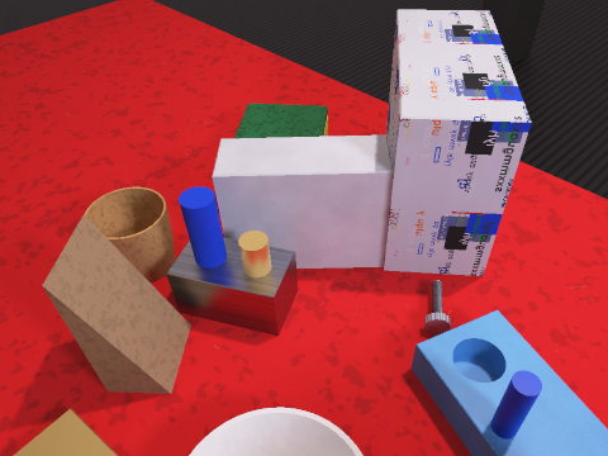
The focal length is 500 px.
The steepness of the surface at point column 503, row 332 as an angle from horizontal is 0°.
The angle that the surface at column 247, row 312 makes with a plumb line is 0°.
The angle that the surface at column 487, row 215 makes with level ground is 90°.
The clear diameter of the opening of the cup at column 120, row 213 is 1.8 inches.
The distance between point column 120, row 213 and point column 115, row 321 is 4.2 inches.
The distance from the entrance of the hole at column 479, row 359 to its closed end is 0.6 inches.
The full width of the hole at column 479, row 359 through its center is 1.0 inches.
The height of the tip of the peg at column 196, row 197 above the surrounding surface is 1.7 inches.
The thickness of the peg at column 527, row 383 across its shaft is 0.4 inches.
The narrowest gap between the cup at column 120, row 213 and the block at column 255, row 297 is 0.7 inches.
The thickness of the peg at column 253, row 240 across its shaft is 0.6 inches.
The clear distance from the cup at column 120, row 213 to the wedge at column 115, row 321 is 1.0 inches.
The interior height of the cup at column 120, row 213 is 1.5 inches.
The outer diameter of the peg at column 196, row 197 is 0.7 inches.
